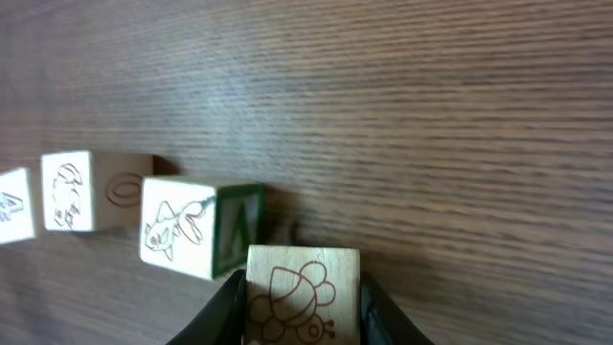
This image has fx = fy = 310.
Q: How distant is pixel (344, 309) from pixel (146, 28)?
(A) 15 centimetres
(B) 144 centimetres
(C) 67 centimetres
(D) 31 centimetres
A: (A)
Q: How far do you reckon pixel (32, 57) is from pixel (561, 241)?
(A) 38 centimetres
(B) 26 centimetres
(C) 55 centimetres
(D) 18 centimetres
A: (B)
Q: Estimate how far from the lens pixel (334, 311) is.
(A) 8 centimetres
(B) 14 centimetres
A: (A)
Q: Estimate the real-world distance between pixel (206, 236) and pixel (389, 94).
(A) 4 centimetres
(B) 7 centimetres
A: (B)
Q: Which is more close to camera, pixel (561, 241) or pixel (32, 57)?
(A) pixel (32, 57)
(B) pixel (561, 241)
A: (B)
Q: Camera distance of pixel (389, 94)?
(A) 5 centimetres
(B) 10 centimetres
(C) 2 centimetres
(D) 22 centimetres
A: (B)
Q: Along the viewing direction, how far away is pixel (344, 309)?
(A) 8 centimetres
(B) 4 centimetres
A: (A)
